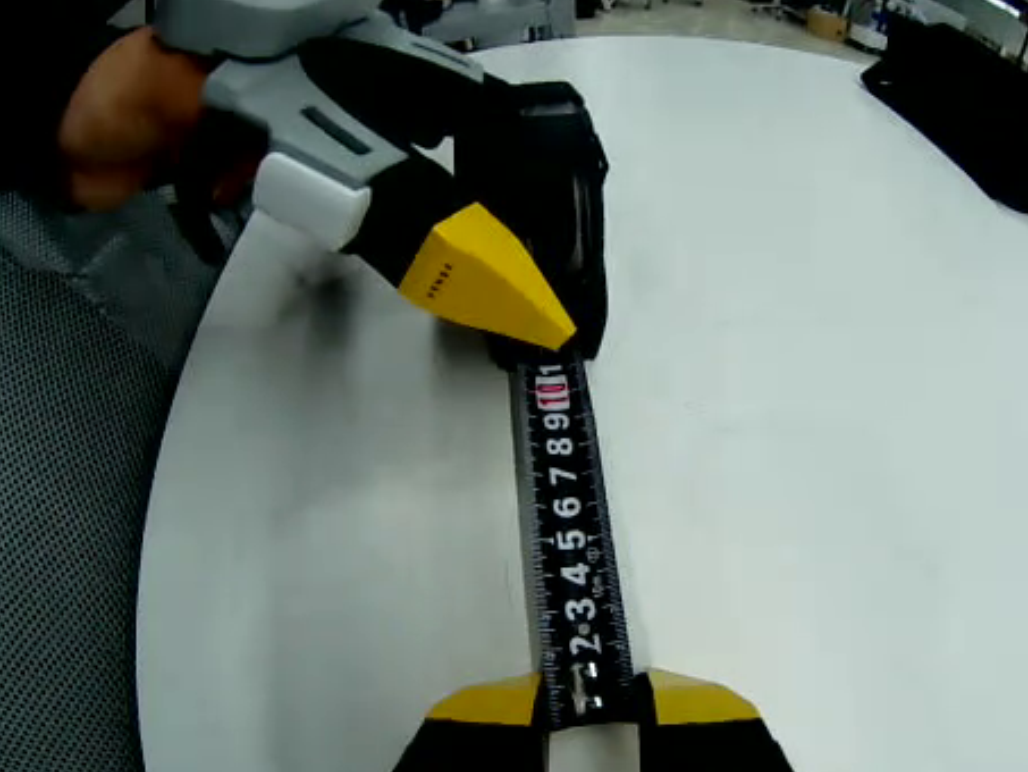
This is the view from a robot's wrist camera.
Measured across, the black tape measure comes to 2.4 cm.
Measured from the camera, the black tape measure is 12.1 cm away.
